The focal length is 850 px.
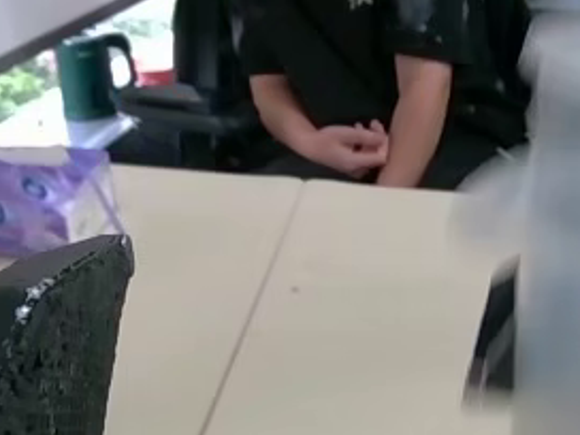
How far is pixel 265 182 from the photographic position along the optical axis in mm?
778

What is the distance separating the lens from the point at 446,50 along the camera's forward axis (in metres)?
1.12

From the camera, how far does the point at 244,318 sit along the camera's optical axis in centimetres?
59.4

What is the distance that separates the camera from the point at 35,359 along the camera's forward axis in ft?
0.24

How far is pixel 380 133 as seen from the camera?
114.7 cm

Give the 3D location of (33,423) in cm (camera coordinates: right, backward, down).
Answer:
(-2.2, -7.2, 1.8)

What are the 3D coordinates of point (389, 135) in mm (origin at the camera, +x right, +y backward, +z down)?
(135, -1138, -112)

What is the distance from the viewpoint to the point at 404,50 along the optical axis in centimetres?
112.6

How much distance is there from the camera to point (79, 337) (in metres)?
0.09

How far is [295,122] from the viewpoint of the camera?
1.21 metres

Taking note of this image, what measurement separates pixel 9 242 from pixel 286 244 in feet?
0.71

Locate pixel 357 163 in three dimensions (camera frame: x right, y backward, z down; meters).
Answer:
(0.091, -1.128, -0.073)

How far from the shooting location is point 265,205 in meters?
0.74
